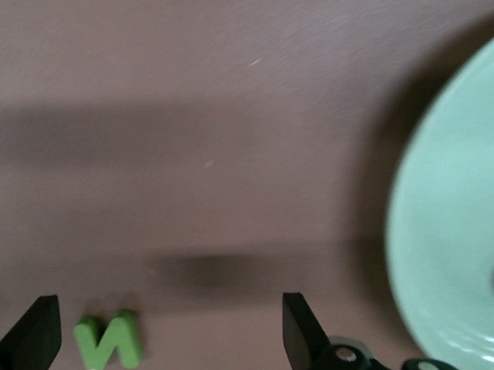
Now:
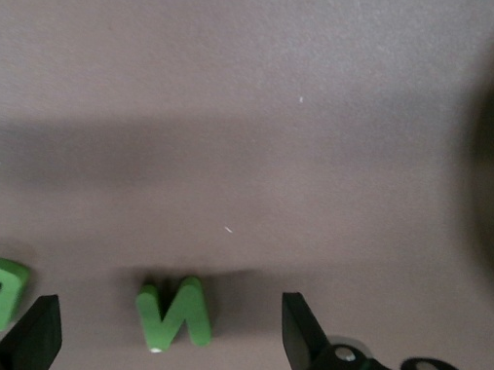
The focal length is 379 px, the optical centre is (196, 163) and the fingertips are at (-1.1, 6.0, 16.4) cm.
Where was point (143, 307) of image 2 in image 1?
[80, 336]
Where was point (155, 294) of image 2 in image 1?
[92, 324]
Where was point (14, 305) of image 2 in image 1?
out of view
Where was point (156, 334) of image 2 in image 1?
[92, 358]
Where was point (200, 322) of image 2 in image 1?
[129, 348]
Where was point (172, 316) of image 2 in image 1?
[105, 344]
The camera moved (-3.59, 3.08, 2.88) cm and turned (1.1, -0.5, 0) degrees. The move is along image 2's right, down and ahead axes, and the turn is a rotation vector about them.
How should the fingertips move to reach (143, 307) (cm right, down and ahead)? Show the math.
Same point in image 1: (80, 336)
Lens distortion: small
With the camera's turn undone = (80, 336) rotated by (-1.1, 0.5, 0) degrees = (83, 344)
Parallax in x = 83 − 143 = -60 px
Pixels from centre = 83 − 196 = -113 px
Depth = (focal length × move right − pixels from centre × move ahead) ÷ parallax = (379 × (-3.59) − (-113) × 2.88) ÷ (-60) = (-1360.61 − (-325.44)) ÷ (-60) = -1035.17 ÷ (-60) = 17.3 cm
Right of the camera = (x − centre x) × depth ÷ focal length = (143 − 196) × 17.3 ÷ 379 = -2.4 cm
Down from the camera = (y − centre y) × depth ÷ focal length = (307 − 163) × 17.3 ÷ 379 = 6.6 cm
From the fingertips = (right, down, depth) − fingertips = (-2.4, 6.6, 17.3) − (-1.1, 6.0, 16.4) = (-1.3, 0.6, 0.9) cm
Would closing now pinch that exact spot? maybe
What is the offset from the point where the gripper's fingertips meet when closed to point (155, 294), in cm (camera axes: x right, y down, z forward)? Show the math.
Same point in image 1: (92, 324)
Lens distortion: small
With the camera's turn undone = (92, 324) rotated by (-1.1, 0.5, 0) degrees = (95, 332)
Parallax in x = 95 − 155 = -60 px
Pixels from centre = 95 − 196 = -101 px
Depth = (focal length × move right − pixels from centre × move ahead) ÷ parallax = (379 × (-3.59) − (-101) × 2.88) ÷ (-60) = (-1360.61 − (-290.88)) ÷ (-60) = -1069.73 ÷ (-60) = 17.8 cm
Right of the camera = (x − centre x) × depth ÷ focal length = (155 − 196) × 17.8 ÷ 379 = -1.9 cm
Down from the camera = (y − centre y) × depth ÷ focal length = (294 − 163) × 17.8 ÷ 379 = 6.2 cm
From the fingertips = (right, down, depth) − fingertips = (-1.9, 6.2, 17.8) − (-1.1, 6.0, 16.4) = (-0.8, 0.2, 1.4) cm
Would closing now pinch that exact spot? maybe
